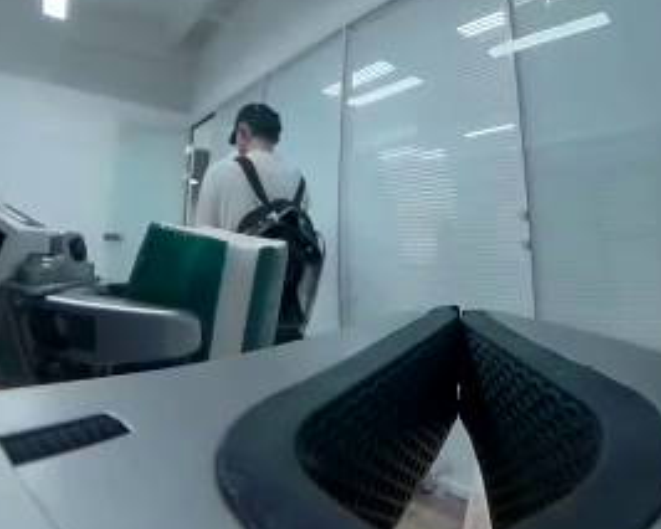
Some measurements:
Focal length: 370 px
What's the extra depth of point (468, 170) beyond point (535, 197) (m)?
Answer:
around 0.21 meters
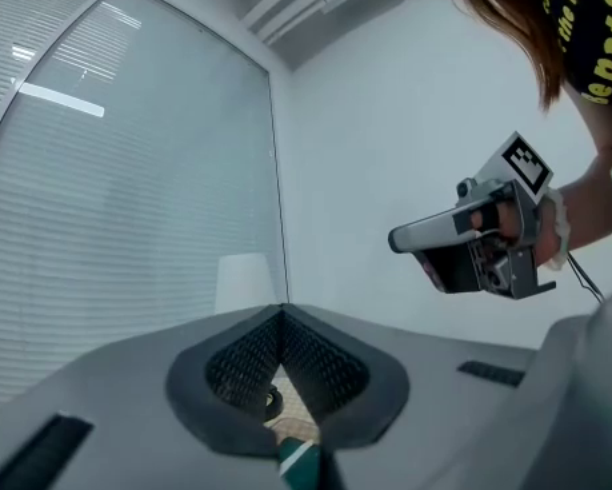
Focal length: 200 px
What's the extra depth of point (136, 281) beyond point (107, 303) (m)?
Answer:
around 0.07 meters
